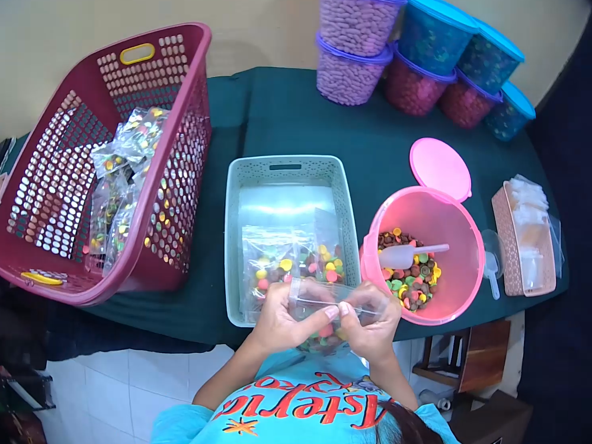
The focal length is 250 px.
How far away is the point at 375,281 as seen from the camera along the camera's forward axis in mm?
310

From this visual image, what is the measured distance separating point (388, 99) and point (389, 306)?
2.102 ft

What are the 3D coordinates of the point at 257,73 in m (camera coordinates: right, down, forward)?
(-0.118, -0.480, 0.680)

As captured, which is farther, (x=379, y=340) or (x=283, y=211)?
(x=283, y=211)

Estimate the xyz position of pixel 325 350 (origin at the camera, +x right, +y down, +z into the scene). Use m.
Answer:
(0.042, 0.173, 0.299)

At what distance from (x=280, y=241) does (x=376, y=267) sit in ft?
0.61

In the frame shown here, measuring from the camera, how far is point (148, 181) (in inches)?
8.95

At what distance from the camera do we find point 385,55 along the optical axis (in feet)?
1.64

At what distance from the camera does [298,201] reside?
0.52m

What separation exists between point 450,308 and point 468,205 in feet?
1.05

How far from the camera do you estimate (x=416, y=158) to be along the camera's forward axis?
22.70 inches

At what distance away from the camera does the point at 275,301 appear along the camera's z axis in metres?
0.23

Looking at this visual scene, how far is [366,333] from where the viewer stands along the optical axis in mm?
219

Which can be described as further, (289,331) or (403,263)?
(403,263)

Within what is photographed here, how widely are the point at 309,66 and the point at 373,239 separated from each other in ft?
2.08

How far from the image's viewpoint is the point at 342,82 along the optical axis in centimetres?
56.6

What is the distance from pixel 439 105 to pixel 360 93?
29.5 cm

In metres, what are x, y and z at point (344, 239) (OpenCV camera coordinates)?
(0.095, 0.034, 0.476)

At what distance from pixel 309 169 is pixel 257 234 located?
18.7cm

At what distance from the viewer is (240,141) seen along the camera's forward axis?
1.954 ft
